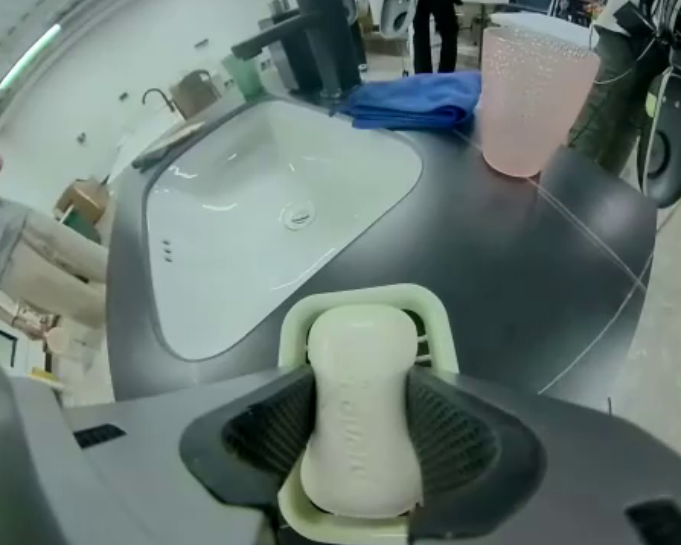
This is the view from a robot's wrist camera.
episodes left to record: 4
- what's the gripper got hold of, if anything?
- Its fingers are on either side of a white bar of soap, apparently gripping it.
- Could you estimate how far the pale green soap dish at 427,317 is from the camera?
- Approximately 10.8 cm.
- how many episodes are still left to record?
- 4 episodes
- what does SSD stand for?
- Solid-state drive
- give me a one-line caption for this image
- A gripper closes around a white bar of soap in a pale green dish on a dark counter beside a white sink.
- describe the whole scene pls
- A wide-angle view looks over a dark countertop with a white inset basin, a dark faucet, a folded blue cloth and a translucent pink cup. In the foreground, two black gripper fingers are at the sides of a white soap bar in a pale green dish. Behind the counter there are people's legs, cardboard boxes and white walls in a bright room.
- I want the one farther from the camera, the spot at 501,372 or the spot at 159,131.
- The spot at 159,131.
